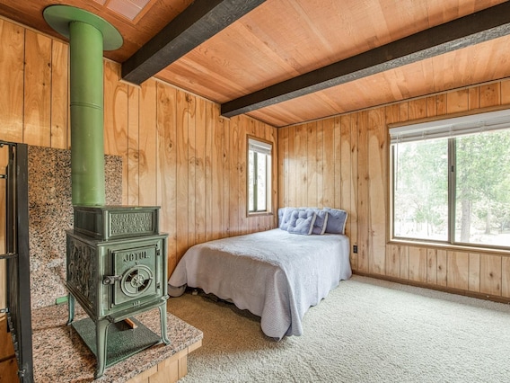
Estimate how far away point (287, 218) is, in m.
3.89
